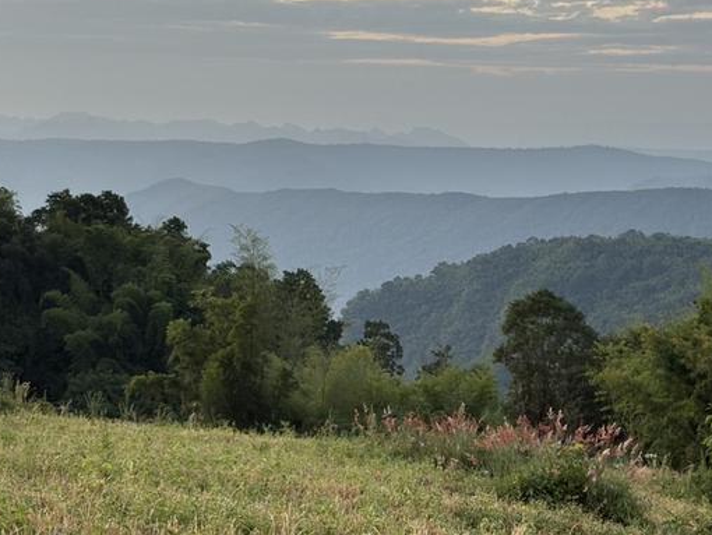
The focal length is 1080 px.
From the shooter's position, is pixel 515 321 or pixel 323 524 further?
pixel 515 321

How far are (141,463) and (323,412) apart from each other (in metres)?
15.6

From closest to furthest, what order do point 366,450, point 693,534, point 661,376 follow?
point 693,534
point 366,450
point 661,376

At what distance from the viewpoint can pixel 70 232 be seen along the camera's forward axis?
48488mm

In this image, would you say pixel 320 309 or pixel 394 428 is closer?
pixel 394 428

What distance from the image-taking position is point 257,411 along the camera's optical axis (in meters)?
25.0

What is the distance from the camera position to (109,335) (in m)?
42.4

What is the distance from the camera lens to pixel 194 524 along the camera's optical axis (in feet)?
19.1

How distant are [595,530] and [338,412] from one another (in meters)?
16.0

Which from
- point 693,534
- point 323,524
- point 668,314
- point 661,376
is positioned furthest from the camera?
point 668,314

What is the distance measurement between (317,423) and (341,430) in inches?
132

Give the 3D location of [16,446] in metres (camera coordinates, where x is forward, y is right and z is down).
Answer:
(10.41, -3.26, 1.72)

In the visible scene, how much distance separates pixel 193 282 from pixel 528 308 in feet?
47.8

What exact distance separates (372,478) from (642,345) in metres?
17.4

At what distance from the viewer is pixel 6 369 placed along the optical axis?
41838 mm

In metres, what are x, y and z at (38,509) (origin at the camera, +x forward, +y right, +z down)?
(5.92, -1.73, 1.32)

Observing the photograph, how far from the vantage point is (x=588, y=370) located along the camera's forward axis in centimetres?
3454

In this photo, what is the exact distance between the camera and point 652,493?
534 inches

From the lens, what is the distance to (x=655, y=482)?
15596 mm

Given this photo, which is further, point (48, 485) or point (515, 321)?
point (515, 321)

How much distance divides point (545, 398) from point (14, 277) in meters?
22.7

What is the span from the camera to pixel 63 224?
159 feet

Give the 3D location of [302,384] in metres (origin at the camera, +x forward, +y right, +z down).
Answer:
(25.72, -1.28, 2.80)
